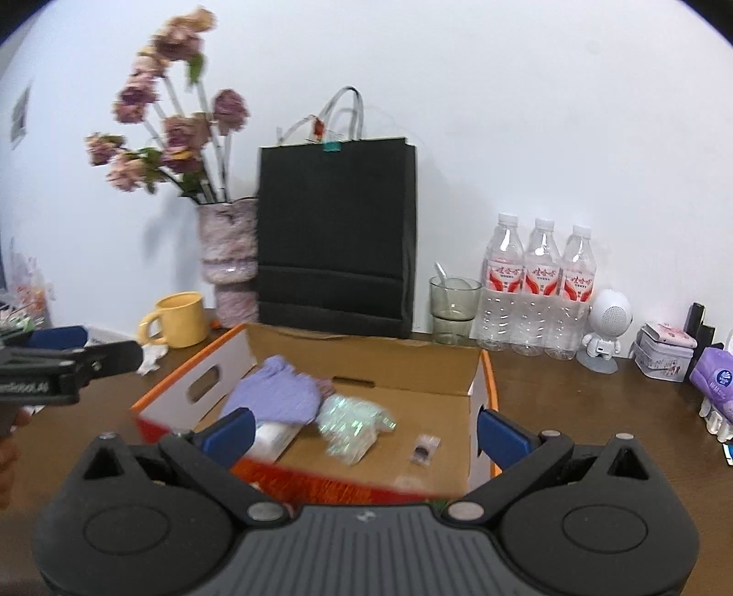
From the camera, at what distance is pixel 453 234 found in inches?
21.61

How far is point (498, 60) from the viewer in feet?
1.30

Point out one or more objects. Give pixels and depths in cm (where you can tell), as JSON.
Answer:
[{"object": "purple pack", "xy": [714, 380]}, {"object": "tin", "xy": [664, 350]}, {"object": "purple knit pouch", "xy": [274, 394], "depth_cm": 34.3}, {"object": "yellow mug", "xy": [179, 318], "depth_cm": 52.4}, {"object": "small dark sachet", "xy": [423, 449], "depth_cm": 33.8}, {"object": "white figurine", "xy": [604, 330], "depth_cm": 46.3}]

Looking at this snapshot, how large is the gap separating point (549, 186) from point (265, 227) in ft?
1.55

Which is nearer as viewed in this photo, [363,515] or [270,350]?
[363,515]

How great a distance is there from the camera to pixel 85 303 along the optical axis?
0.97 meters

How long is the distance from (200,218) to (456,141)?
18.07 inches

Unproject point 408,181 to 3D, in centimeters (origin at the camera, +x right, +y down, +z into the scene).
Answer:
(5.7, -20.6, 44.1)

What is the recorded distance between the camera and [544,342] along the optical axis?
0.53 m

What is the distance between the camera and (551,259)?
18.55 inches

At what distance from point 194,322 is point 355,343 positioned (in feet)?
1.03

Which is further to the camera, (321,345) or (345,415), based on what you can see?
(321,345)

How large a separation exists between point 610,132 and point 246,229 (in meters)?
0.66

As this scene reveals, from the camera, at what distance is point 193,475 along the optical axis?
64 millimetres

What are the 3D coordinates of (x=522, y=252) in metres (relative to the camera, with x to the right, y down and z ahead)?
(0.244, -0.122, 0.488)

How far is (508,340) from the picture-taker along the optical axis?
21.61 inches

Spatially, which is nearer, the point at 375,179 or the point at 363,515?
the point at 363,515

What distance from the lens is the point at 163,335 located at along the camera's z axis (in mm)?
537
